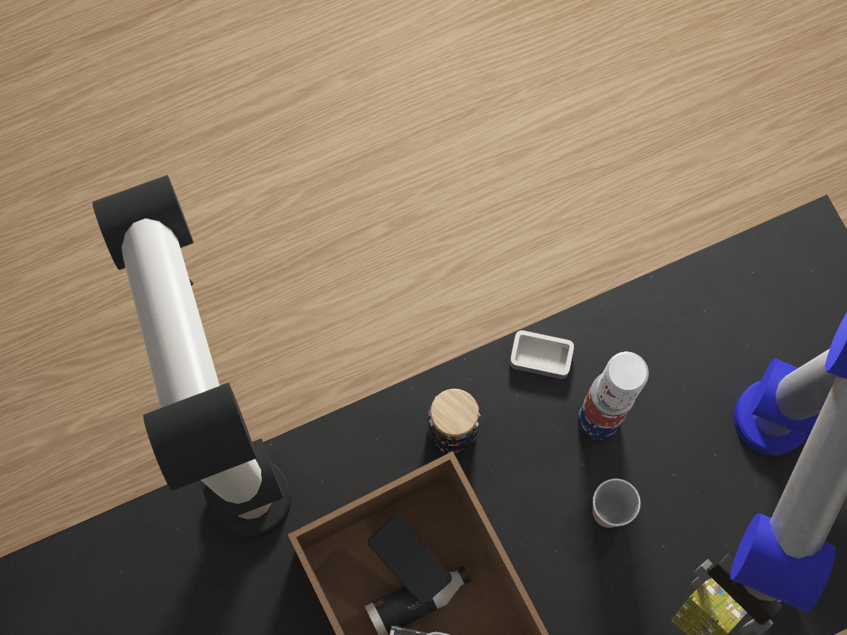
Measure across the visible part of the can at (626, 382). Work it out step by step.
Actual size ≈ 6.4 cm
Edge pixels: (604, 371), (641, 390)
Size in the image = √((641 − 604)² + (390 − 371)²) = 42 px
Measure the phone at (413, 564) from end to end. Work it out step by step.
Actual size ≈ 14.3 cm
Edge pixels: (381, 528), (438, 592)
Size in the image = √((438 − 381)² + (592 − 528)²) = 86 px
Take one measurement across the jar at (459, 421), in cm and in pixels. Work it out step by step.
Actual size ≈ 8.5 cm
Edge pixels: (428, 421), (478, 421)
Size in the image = 478 − 428 = 50 px
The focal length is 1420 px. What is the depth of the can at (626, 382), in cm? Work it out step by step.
Depth = focal length × actual size ÷ size in the image = 1420 × 6.4 ÷ 42 = 216.4 cm
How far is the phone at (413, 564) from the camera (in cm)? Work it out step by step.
Depth = focal length × actual size ÷ size in the image = 1420 × 14.3 ÷ 86 = 236.1 cm
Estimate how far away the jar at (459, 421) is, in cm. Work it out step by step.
Depth = focal length × actual size ÷ size in the image = 1420 × 8.5 ÷ 50 = 241.4 cm
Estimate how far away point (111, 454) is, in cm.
346.6
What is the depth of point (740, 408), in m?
2.500
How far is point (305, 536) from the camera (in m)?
2.341
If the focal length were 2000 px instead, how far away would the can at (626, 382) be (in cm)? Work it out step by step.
Depth = focal length × actual size ÷ size in the image = 2000 × 6.4 ÷ 42 = 304.8 cm
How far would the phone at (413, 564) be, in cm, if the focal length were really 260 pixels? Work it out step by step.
Depth = focal length × actual size ÷ size in the image = 260 × 14.3 ÷ 86 = 43.2 cm
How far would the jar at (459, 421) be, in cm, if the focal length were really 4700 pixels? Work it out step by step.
Depth = focal length × actual size ÷ size in the image = 4700 × 8.5 ÷ 50 = 799.0 cm
